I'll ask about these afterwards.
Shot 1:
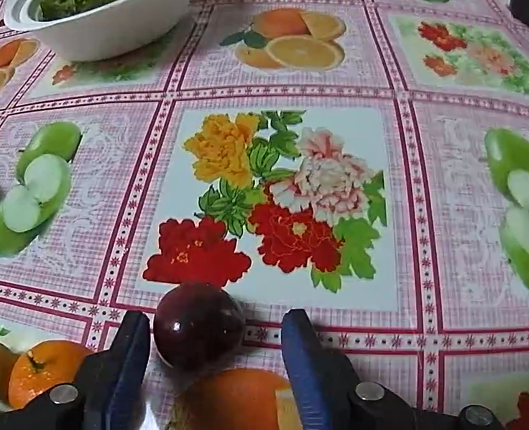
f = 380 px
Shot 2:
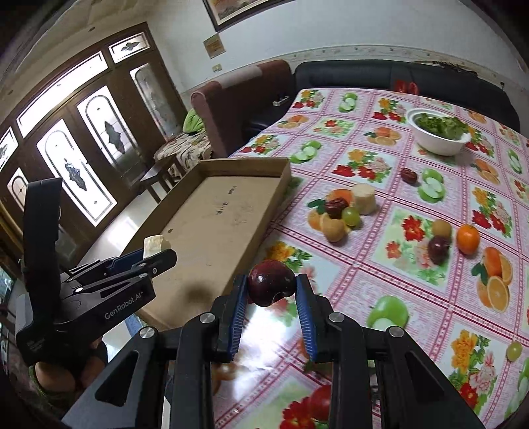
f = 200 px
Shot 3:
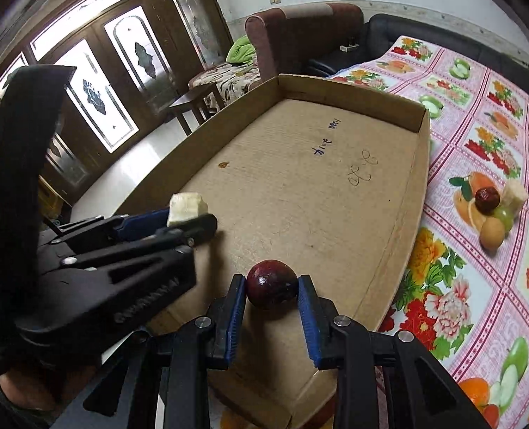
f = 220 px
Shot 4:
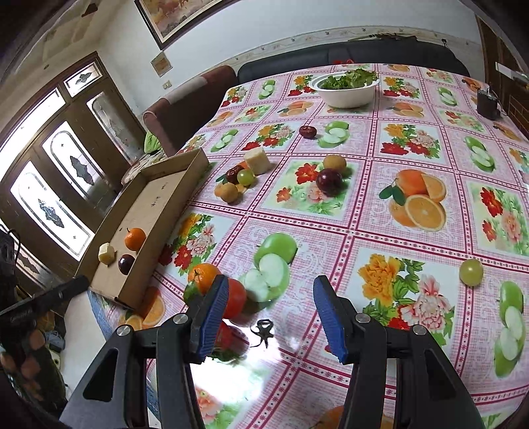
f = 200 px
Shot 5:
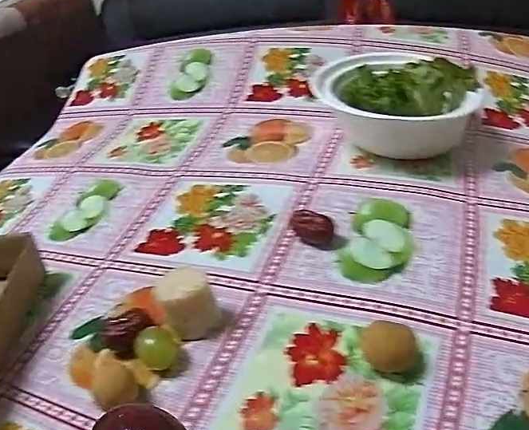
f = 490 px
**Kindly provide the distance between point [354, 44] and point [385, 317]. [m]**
Between point [354, 44] and point [385, 317], the distance is 0.369 m.

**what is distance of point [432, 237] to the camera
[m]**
The z-distance from the camera to point [432, 237] is 0.317 m.

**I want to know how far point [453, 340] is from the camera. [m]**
The camera sees point [453, 340] at a depth of 0.247 m.

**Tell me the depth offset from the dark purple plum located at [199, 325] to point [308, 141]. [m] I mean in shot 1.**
Relative to the camera, point [308, 141] is deeper than the dark purple plum located at [199, 325] by 0.063 m.

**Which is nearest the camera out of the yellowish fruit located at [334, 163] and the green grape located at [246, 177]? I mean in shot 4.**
Between the yellowish fruit located at [334, 163] and the green grape located at [246, 177], the one closer to the camera is the yellowish fruit.

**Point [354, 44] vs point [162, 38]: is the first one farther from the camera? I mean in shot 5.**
no

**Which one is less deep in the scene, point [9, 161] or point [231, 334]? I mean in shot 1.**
Of point [9, 161] and point [231, 334], the one in front from the camera's view is point [231, 334].

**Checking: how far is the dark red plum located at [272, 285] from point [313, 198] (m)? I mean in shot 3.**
The direct distance between the dark red plum located at [272, 285] and point [313, 198] works out to 0.085 m.

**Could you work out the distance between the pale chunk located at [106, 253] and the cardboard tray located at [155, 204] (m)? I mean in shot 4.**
The estimated distance from the cardboard tray located at [155, 204] to the pale chunk located at [106, 253] is 0.132 m.

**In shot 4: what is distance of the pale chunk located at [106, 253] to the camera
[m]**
From the lens, the pale chunk located at [106, 253] is about 0.264 m away.

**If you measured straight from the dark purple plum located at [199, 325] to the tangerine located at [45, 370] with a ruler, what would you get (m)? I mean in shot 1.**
The straight-line distance between the dark purple plum located at [199, 325] and the tangerine located at [45, 370] is 0.050 m.

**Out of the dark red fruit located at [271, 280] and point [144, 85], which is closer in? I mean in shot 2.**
Looking at the dark red fruit located at [271, 280] and point [144, 85], the camera sits closer to the dark red fruit located at [271, 280].

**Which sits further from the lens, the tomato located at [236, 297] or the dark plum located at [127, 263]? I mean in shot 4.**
Out of the dark plum located at [127, 263] and the tomato located at [236, 297], the one further from the camera is the dark plum.

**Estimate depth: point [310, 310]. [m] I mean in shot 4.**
The estimated depth of point [310, 310] from the camera is 0.148 m.

